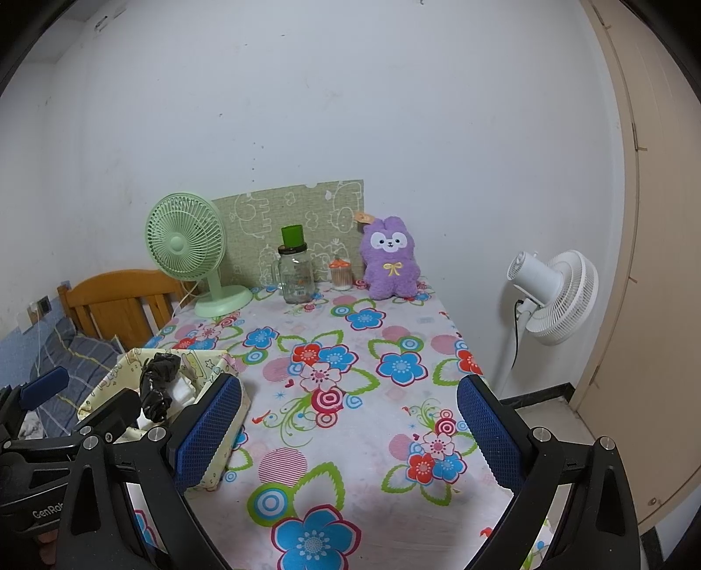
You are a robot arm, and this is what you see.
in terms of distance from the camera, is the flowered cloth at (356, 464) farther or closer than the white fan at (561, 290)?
closer
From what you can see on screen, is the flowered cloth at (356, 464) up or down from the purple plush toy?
down
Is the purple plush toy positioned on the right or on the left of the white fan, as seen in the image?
left
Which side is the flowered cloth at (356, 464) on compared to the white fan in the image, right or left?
left
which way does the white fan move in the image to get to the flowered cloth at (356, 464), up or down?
down
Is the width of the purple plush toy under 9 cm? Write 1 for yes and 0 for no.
0
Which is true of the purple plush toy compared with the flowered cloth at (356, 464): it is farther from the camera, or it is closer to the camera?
farther
